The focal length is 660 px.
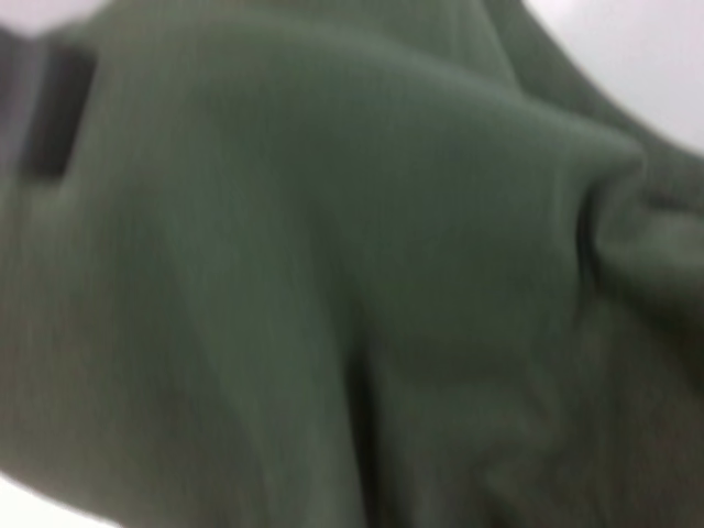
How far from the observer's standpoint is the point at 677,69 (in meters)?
0.257

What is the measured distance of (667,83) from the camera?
25.7 centimetres

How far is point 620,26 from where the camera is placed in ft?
0.928

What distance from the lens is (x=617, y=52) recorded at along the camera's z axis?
0.278m

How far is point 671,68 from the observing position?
25.9 centimetres

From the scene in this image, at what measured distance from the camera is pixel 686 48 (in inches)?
10.20
